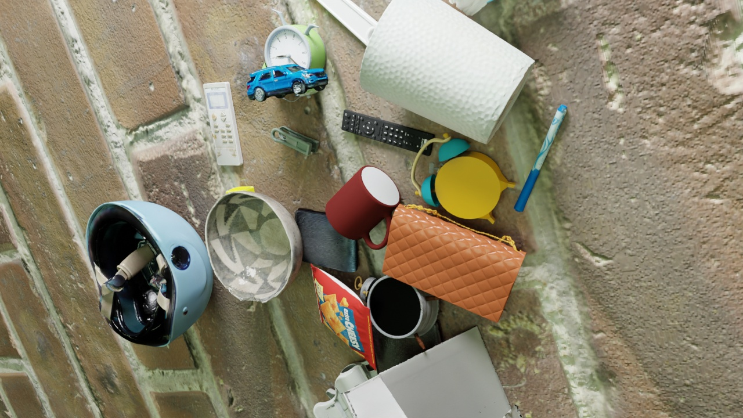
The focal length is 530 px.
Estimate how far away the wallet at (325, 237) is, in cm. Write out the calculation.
Endpoints: (323, 212), (323, 267)
Actual size: about 8.7 cm
Size in the image = 267 - 212 = 55 px
Depth = focal length * actual size / size in the image = 530 * 8.7 / 55 = 83.8 cm
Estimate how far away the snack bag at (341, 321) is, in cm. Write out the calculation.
Endpoints: (311, 265), (375, 369)
Actual size: about 19.2 cm
Size in the image = sqrt((375 - 311)^2 + (369 - 265)^2) = 122 px
Depth = focal length * actual size / size in the image = 530 * 19.2 / 122 = 83.4 cm
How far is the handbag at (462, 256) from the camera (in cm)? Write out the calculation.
Endpoints: (388, 236), (513, 286)
Actual size: about 18.0 cm
Size in the image = sqrt((513 - 388)^2 + (286 - 236)^2) = 135 px
Depth = focal length * actual size / size in the image = 530 * 18.0 / 135 = 70.7 cm
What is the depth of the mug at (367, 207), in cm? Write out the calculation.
Endpoints: (380, 169), (350, 239)
Actual size: about 10.8 cm
Size in the image = sqrt((380 - 350)^2 + (239 - 169)^2) = 76 px
Depth = focal length * actual size / size in the image = 530 * 10.8 / 76 = 75.3 cm
